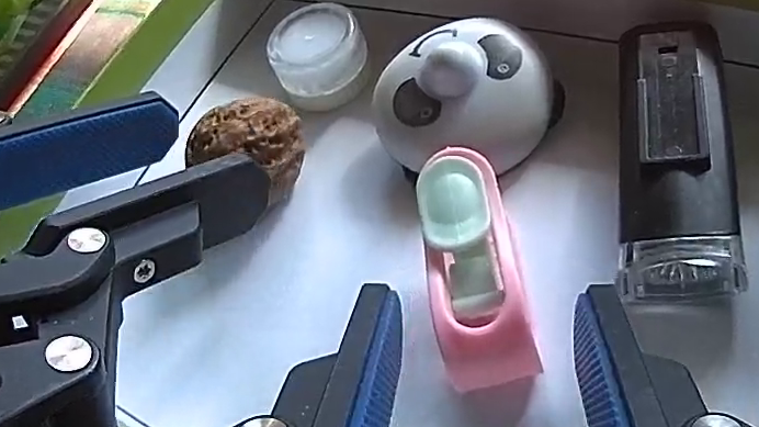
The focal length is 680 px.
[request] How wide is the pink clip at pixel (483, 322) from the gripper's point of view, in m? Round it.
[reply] about 0.02 metres
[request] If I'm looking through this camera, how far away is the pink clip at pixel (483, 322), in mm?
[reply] about 121 millimetres
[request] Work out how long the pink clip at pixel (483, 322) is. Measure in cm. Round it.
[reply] about 5 centimetres
